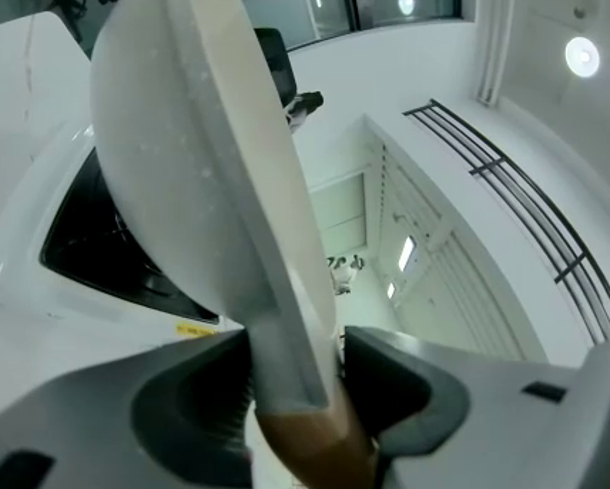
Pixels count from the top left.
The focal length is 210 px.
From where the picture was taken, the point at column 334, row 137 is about 300.7 cm away.
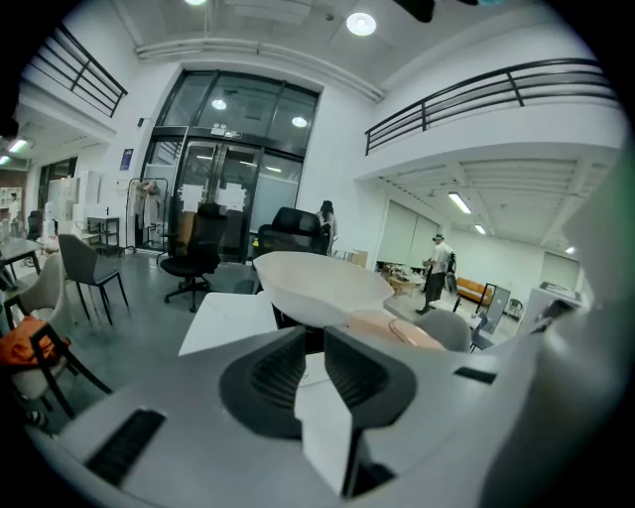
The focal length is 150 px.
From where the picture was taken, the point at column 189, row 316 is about 117.2 cm away.
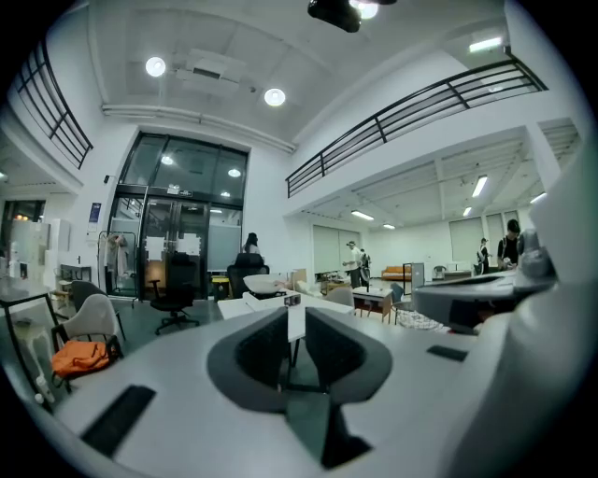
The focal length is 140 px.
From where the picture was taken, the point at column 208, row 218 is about 323.1 cm away.
